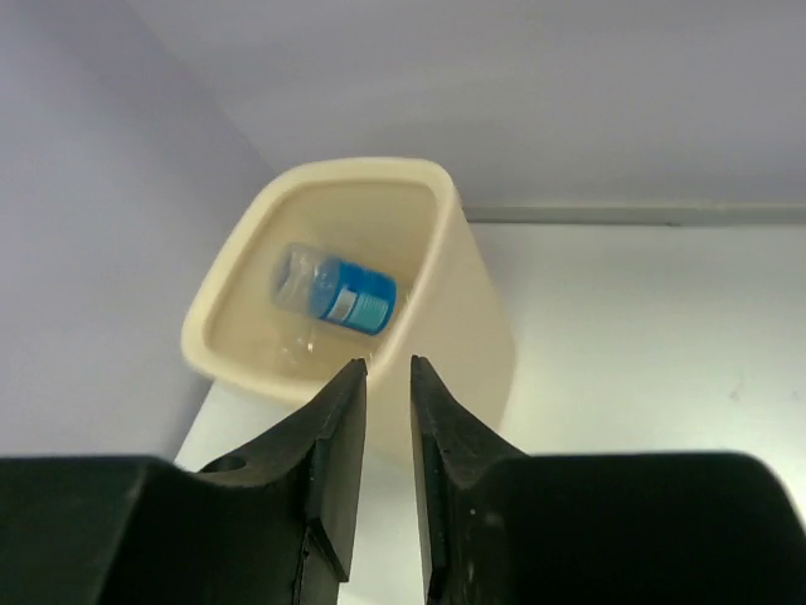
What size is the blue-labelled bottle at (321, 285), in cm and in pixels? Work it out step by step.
Actual size ≈ 11.4 cm
Opposite edges: (276, 270), (393, 309)
Size in the image = √((393 − 276)² + (309 − 270)²) = 123 px
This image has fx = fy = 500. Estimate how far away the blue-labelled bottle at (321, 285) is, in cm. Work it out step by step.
Distance = focal length × actual size / size in the image = 500 × 11.4 / 123 = 46.3 cm
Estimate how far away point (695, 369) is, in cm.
47.8
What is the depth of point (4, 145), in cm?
51.4
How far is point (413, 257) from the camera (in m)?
0.487
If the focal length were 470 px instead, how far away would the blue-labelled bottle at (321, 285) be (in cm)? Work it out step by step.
Distance = focal length × actual size / size in the image = 470 × 11.4 / 123 = 43.6 cm
